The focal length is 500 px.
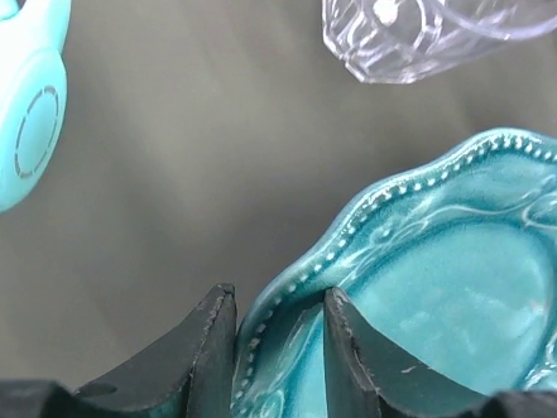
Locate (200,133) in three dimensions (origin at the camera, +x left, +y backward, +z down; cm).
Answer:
(3.5, -22.5, -3.4)

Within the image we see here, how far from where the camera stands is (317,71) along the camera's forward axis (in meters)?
0.238

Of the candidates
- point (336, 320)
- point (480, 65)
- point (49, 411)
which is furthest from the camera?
point (480, 65)

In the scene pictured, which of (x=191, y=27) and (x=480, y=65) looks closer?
(x=191, y=27)

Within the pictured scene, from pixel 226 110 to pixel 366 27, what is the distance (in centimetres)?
7.1

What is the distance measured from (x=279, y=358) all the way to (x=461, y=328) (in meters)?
0.069

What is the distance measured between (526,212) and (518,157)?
0.067 feet

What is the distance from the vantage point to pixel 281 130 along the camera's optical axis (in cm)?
23.4

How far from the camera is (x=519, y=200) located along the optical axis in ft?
0.548

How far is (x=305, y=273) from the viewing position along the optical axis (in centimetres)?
14.5

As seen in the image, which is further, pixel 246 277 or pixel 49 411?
pixel 246 277

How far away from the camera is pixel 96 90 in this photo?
21.5 cm

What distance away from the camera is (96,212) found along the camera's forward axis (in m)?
0.214

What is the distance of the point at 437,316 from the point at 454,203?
0.128ft

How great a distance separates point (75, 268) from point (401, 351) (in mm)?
162

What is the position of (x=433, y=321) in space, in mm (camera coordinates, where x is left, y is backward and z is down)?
(-53, -167, 39)

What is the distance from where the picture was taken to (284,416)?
148 mm

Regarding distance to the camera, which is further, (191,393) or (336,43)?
(336,43)

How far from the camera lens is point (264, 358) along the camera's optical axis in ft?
0.464

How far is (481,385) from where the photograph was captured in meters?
0.176

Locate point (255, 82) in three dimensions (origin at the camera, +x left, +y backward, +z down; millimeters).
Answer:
(11, -231, -58)

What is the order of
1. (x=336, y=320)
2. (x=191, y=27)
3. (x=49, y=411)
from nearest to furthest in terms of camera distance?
(x=49, y=411)
(x=336, y=320)
(x=191, y=27)

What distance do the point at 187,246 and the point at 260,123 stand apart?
0.066 meters
